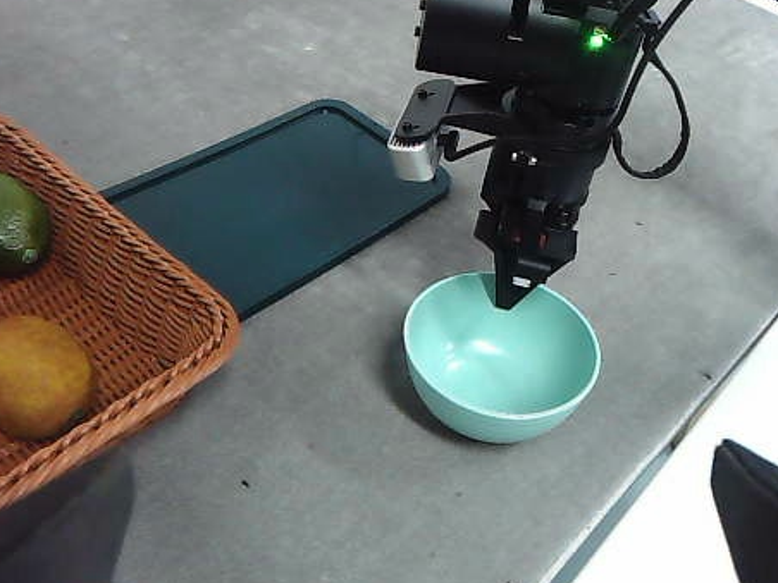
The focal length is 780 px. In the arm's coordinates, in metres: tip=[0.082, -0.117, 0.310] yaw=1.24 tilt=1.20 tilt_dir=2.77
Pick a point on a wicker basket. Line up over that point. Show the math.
Wicker basket: at (123, 296)
Going straight down, the gripper lands: below the image
Offset right in the image ≈ -0.168 m
Offset up in the image ≈ 0.283 m
Image right, in the arm's axes = (cos(yaw), sin(yaw)) = (cos(1.24), sin(1.24)) = (0.325, 0.946)
Image up, in the arm's axes = (-sin(yaw), cos(yaw)) = (-0.946, 0.325)
Move = offset right · image right + offset up · image up = -0.168 · (0.325, 0.946) + 0.283 · (-0.946, 0.325) = (-0.322, -0.067) m
Goal = tip + move = (0.082, -0.117) + (-0.322, -0.067) = (-0.240, -0.184) m
Distance to move = √((-0.322)² + (-0.067)²) = 0.329 m
Lined up to begin with (within 0.02 m)? 0.329 ≥ 0.02, so no
